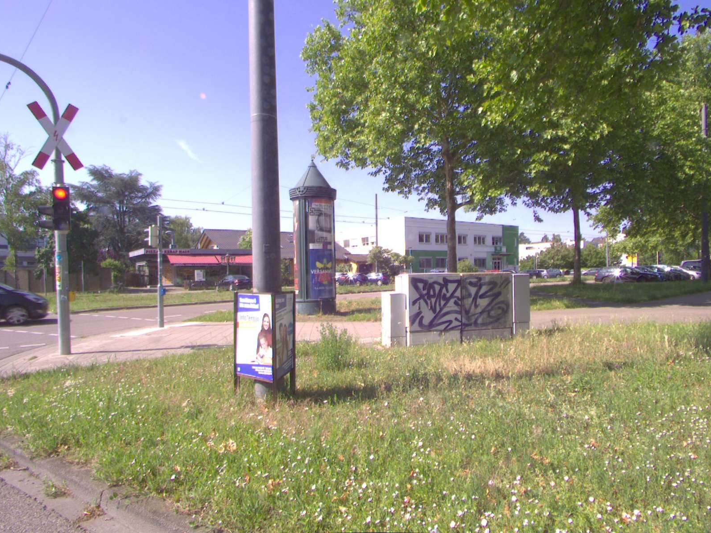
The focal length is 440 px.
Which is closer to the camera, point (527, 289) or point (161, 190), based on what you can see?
point (527, 289)

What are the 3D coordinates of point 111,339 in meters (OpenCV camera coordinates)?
(-5.96, 1.71, 10.95)

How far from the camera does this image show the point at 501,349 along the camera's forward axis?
714 centimetres

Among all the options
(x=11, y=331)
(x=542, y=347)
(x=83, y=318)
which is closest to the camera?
(x=542, y=347)

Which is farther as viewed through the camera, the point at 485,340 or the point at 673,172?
the point at 673,172

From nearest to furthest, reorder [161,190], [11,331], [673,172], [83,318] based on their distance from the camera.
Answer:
[11,331] → [83,318] → [673,172] → [161,190]

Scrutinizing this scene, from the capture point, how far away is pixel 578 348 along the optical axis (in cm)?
723

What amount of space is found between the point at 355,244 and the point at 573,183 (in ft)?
204

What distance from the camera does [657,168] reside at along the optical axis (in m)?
21.9

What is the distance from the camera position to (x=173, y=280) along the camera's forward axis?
158ft

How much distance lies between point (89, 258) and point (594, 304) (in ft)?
137

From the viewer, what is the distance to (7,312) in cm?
1403

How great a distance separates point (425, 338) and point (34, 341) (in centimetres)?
919

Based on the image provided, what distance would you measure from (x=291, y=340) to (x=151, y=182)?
75.1m

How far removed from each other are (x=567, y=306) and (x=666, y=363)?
11.0 m

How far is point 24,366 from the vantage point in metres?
7.61

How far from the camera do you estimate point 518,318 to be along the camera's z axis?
29.4ft

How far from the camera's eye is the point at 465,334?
8763 millimetres

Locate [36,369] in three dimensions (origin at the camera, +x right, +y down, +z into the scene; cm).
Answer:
(-518, 162, 732)

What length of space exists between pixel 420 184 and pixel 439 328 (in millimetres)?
16069

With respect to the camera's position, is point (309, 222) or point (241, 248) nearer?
point (309, 222)

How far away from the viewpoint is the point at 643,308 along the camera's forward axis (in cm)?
1511

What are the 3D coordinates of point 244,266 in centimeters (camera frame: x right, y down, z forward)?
(-1298, 5, 5176)
